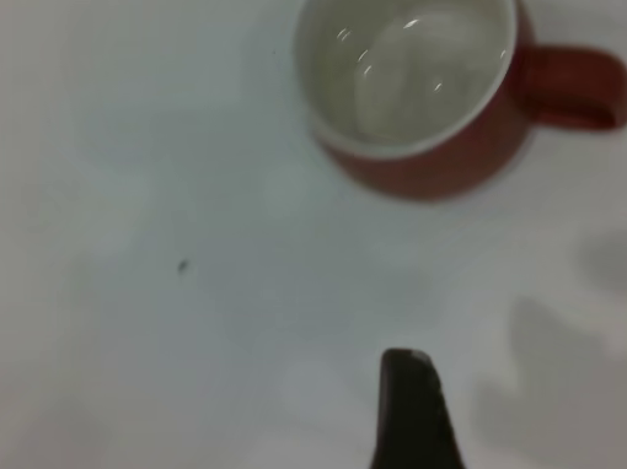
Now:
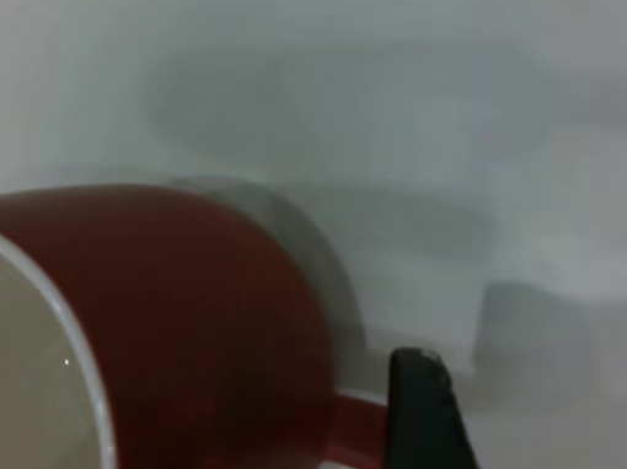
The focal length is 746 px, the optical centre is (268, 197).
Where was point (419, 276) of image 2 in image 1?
[583, 33]
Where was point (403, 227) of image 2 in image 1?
[578, 6]
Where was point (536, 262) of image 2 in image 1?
out of view
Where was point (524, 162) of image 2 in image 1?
out of view
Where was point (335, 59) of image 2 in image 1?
out of view
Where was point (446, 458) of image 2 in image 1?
on the gripper
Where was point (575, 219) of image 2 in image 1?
out of view
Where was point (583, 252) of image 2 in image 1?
out of view
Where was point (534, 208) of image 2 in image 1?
out of view
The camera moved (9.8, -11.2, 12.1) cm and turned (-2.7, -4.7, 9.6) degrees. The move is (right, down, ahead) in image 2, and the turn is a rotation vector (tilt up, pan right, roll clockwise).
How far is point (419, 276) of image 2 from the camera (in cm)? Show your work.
In image 1: (583, 33)
Lens distortion: small
Without the rotation = (583, 33) rotated by (2.7, 4.7, -9.6) degrees = (625, -70)
Disparity in y = -70 − 276 = -346 px
Pixels from centre = -70 − 197 = -267 px
Depth = (focal length × move down − pixels from centre × move ahead) ÷ disparity = (746 × (-11.2) − (-267) × 12.1) ÷ (-346) = (-8355.2 − (-3230.7)) ÷ (-346) = -5124.5 ÷ (-346) = 14.8 cm
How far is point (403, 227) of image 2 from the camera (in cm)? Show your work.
In image 1: (578, 6)
Lens distortion: small
Without the rotation = (578, 6) rotated by (2.7, 4.7, -9.6) degrees = (616, -97)
Disparity in y = -97 − 227 = -324 px
Pixels from centre = -97 − 197 = -294 px
Depth = (focal length × move down − pixels from centre × move ahead) ÷ disparity = (746 × (-11.2) − (-294) × 12.1) ÷ (-324) = (-8355.2 − (-3557.4)) ÷ (-324) = -4797.8 ÷ (-324) = 14.8 cm
